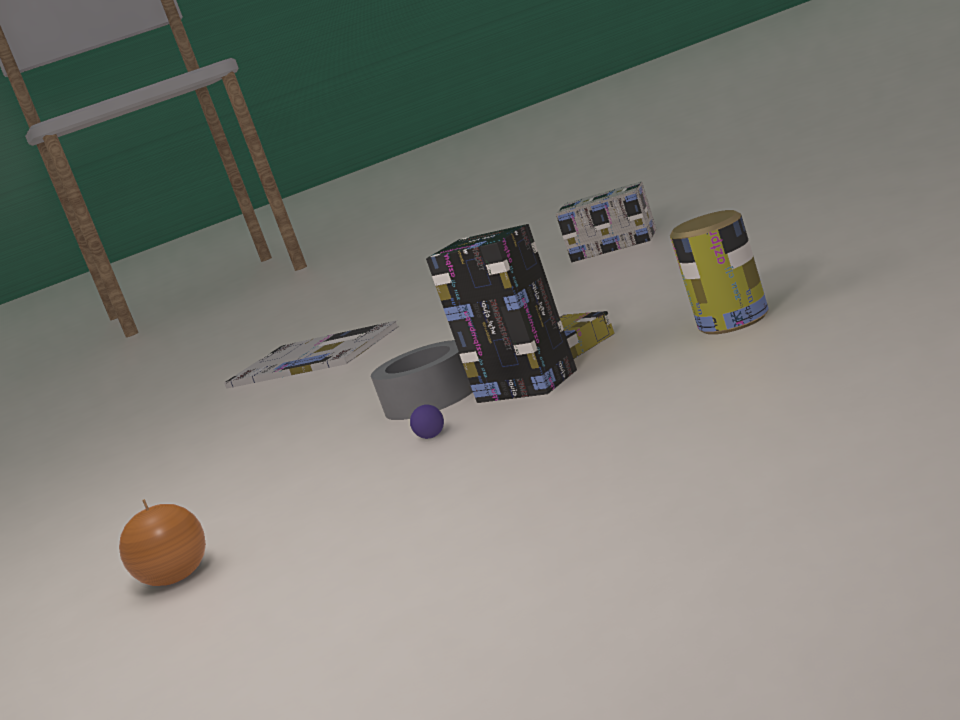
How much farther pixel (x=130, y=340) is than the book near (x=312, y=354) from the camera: 2.6 ft.
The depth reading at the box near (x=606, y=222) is 6.2 ft.
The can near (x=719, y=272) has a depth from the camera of 4.3 ft.
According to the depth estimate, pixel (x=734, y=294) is 4.3 ft from the camera.
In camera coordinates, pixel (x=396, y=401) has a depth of 4.6 ft.
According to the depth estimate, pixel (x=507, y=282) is 4.3 ft from the camera.
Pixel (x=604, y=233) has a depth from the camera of 6.2 ft.
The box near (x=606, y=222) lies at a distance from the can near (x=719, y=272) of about 2.0 ft.
